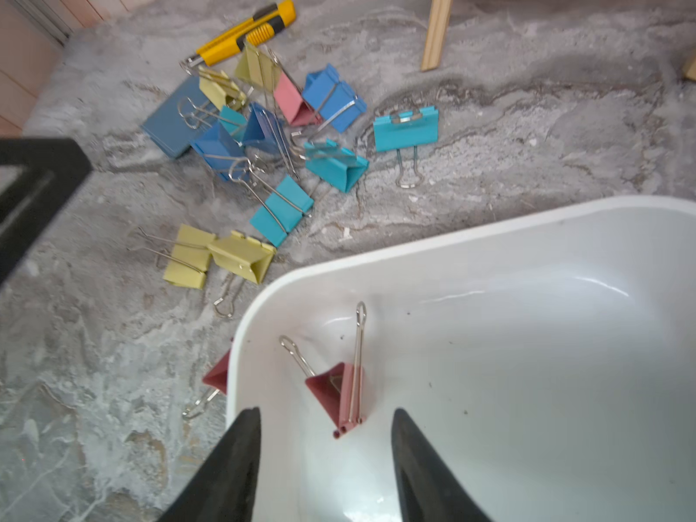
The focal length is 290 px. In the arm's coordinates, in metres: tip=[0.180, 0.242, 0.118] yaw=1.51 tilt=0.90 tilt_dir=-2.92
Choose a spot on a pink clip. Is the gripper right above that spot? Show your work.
Pink clip: pixel (339, 393)
Where the gripper would land: (382, 405)
Error right in the image ~ -0.017 m
Error up in the image ~ 0.007 m
Image right, in the arm's axes = (cos(yaw), sin(yaw)) = (cos(1.51), sin(1.51)) = (0.061, 0.998)
Image up, in the arm's axes = (-sin(yaw), cos(yaw)) = (-0.998, 0.061)
Move = error right * image right + error up * image up = -0.017 * (0.061, 0.998) + 0.007 * (-0.998, 0.061) = (-0.008, -0.017) m
Target = tip + move = (0.180, 0.242) + (-0.008, -0.017) = (0.172, 0.225) m
Length of the move = sqrt((-0.008)**2 + (-0.017)**2) = 0.019 m
Lined up (within 0.02 m)? 0.019 < 0.02, so yes
